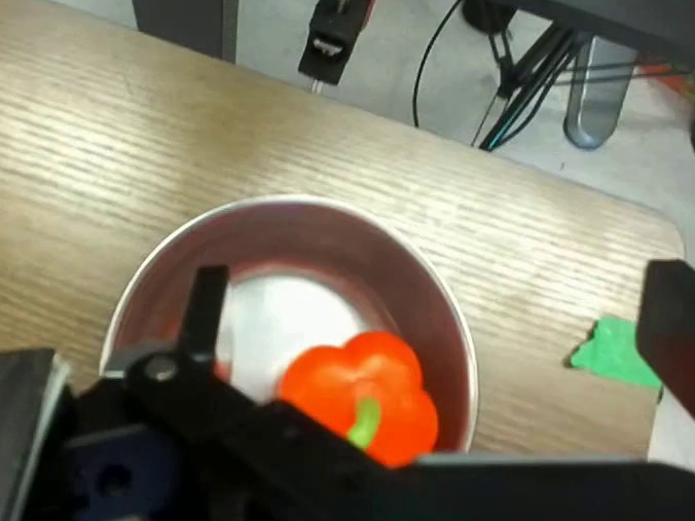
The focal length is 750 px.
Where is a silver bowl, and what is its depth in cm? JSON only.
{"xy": [333, 280], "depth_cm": 30.5}
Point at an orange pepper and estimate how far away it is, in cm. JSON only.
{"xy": [352, 385], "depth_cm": 25.2}
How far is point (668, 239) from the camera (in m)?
0.319
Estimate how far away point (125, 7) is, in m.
1.078
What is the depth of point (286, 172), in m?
0.310
